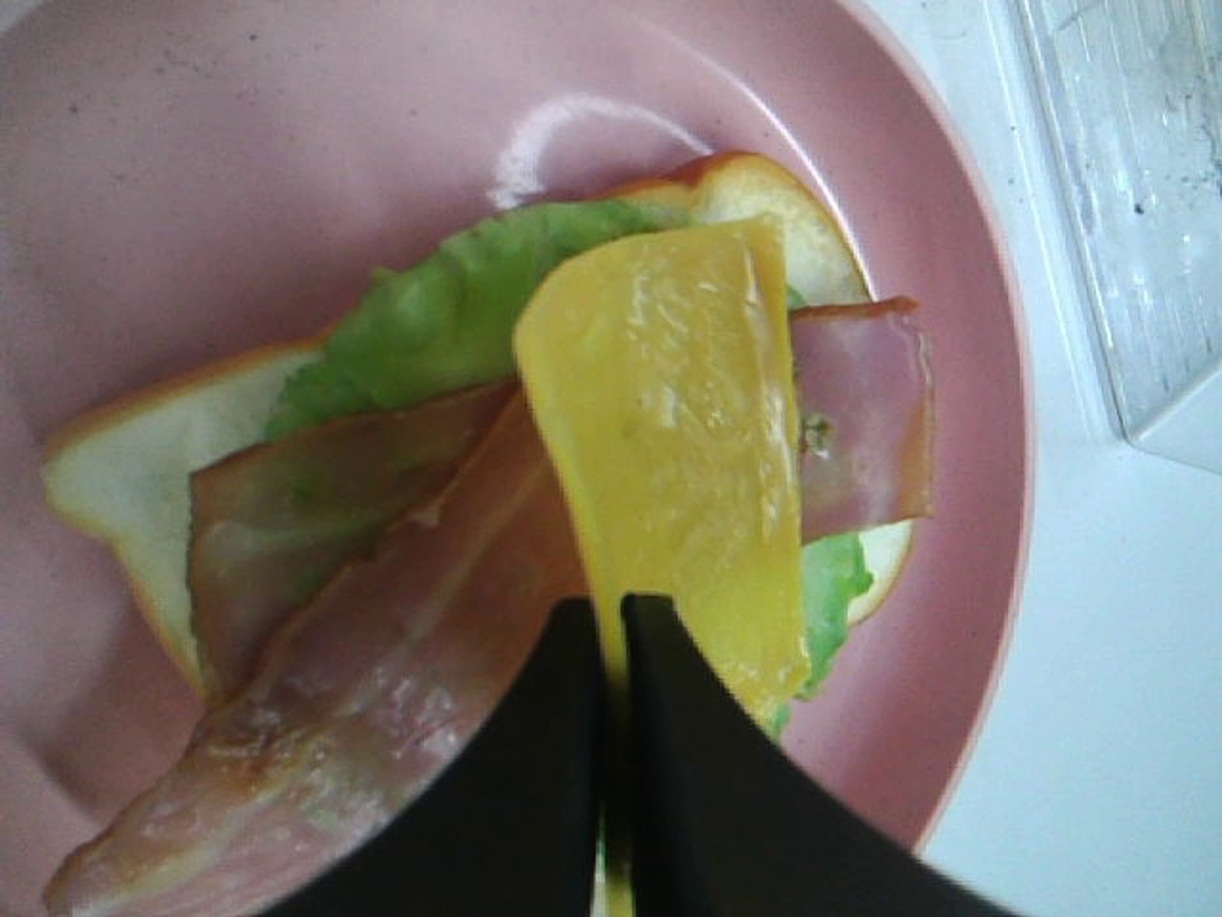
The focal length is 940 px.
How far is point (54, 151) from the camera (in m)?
0.126
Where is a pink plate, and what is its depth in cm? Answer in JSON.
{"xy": [214, 163], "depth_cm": 13.9}
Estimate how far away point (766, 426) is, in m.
0.140
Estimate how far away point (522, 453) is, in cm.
13.5
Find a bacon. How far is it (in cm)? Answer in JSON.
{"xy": [860, 354], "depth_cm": 16.4}
